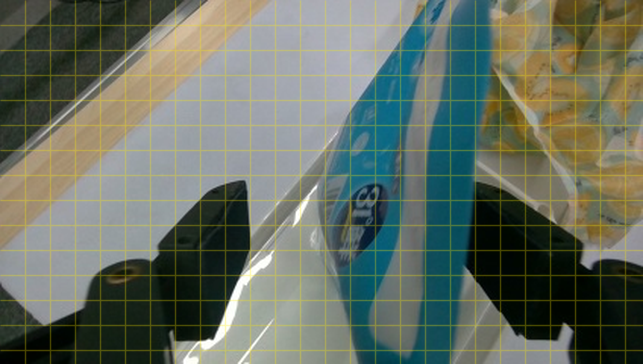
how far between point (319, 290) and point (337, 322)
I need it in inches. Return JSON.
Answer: {"result_in": 1.2}
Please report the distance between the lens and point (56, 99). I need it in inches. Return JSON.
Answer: {"result_in": 41.7}
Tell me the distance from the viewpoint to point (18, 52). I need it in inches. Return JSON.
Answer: {"result_in": 43.1}
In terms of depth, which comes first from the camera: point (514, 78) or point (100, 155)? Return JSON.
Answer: {"result": "point (514, 78)"}
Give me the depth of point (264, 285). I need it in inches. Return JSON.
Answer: {"result_in": 11.5}
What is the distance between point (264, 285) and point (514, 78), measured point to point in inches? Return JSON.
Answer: {"result_in": 10.7}
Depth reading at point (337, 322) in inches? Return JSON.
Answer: {"result_in": 11.3}
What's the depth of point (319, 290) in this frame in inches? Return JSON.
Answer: {"result_in": 11.5}
